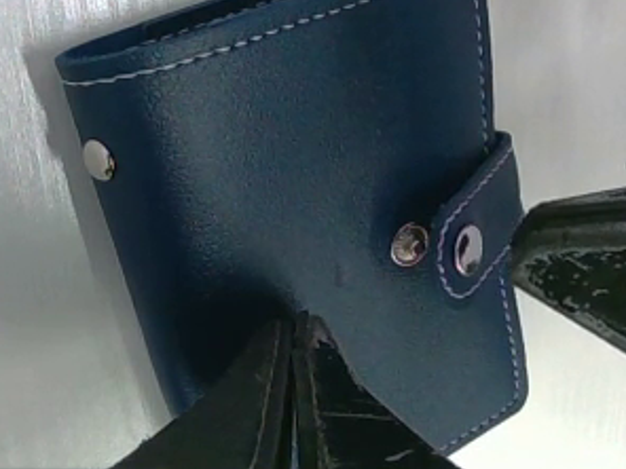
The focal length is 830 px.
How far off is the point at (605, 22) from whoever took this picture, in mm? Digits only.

198

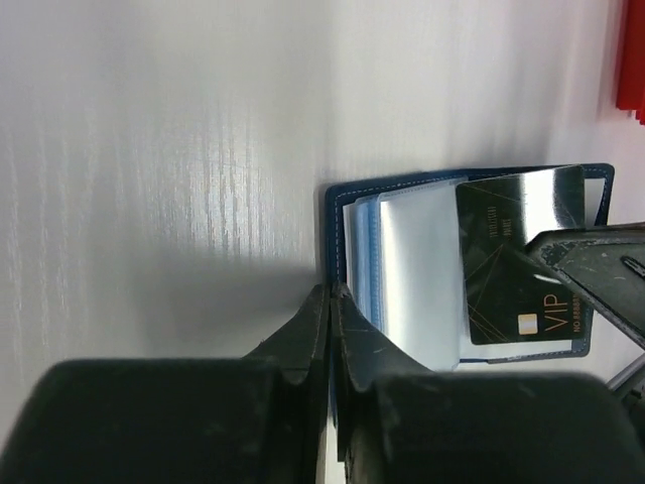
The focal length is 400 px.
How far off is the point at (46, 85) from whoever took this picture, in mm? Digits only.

88

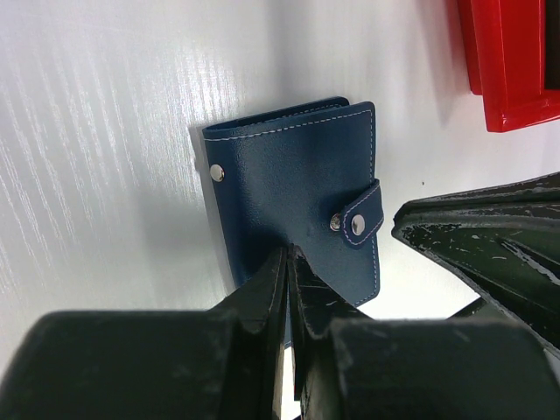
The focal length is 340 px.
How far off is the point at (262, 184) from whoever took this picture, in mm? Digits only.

133

